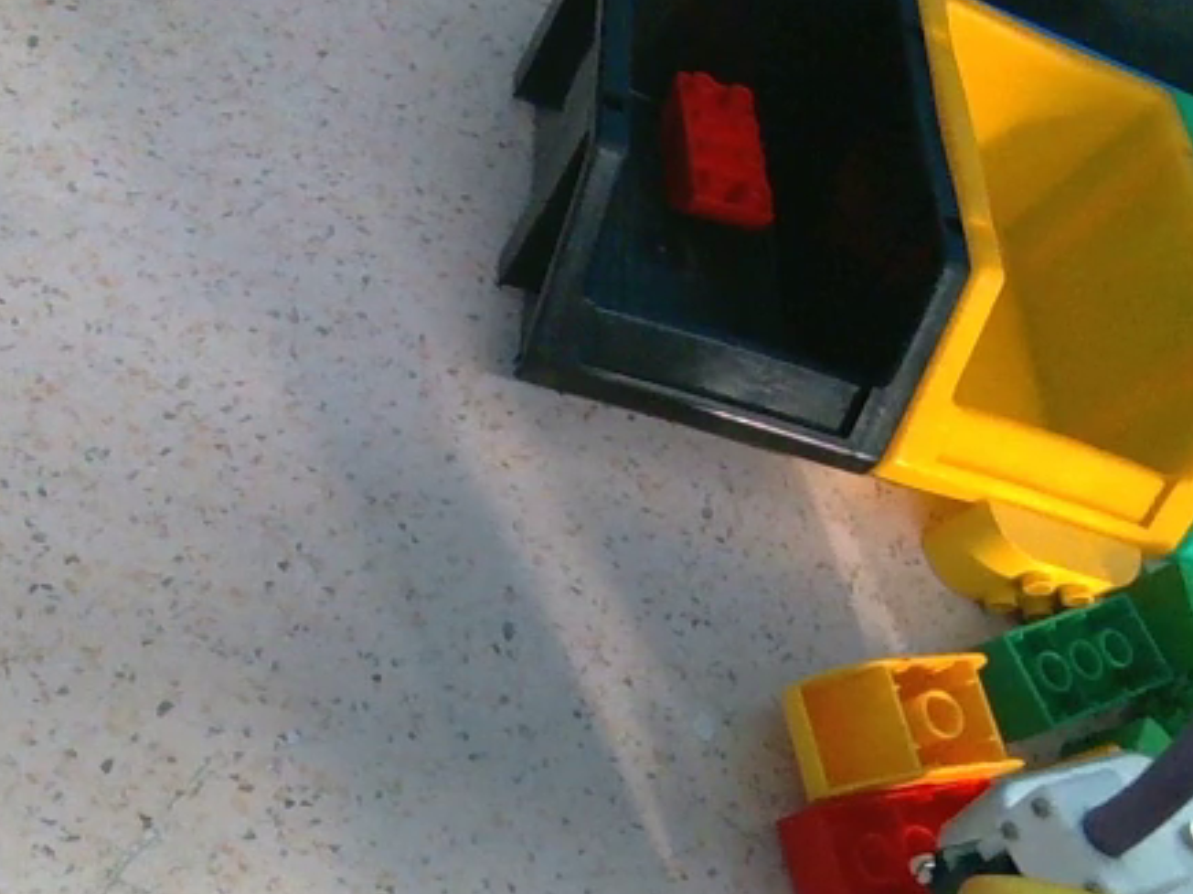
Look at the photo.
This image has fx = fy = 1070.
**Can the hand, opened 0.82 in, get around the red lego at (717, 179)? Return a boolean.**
false

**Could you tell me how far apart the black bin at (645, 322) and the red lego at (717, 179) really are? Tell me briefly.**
Just about 4.2 in.

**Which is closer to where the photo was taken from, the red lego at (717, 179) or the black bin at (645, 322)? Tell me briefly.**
Going with the black bin.

